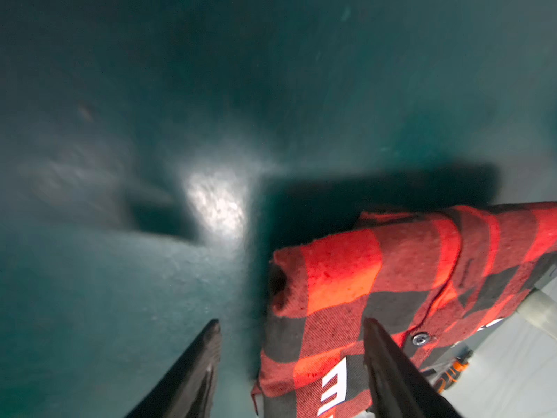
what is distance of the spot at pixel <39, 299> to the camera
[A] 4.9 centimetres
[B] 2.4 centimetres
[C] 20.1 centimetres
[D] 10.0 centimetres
D
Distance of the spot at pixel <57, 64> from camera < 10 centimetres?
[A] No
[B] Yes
B
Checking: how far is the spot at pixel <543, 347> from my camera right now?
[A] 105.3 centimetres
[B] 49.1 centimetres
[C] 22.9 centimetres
B
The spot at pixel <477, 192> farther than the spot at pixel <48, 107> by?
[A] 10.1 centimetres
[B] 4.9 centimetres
A
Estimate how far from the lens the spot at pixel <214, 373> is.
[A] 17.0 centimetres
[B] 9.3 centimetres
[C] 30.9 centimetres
B
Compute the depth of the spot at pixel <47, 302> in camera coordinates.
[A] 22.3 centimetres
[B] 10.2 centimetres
B
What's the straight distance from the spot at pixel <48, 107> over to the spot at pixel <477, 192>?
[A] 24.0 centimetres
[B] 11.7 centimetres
A
